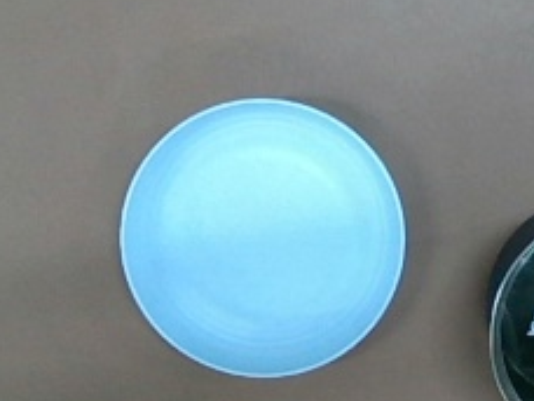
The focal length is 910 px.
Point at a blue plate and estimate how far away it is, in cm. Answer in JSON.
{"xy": [263, 228], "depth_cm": 65.7}
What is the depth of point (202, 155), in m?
0.65
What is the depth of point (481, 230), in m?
0.66
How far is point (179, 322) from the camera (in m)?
0.65
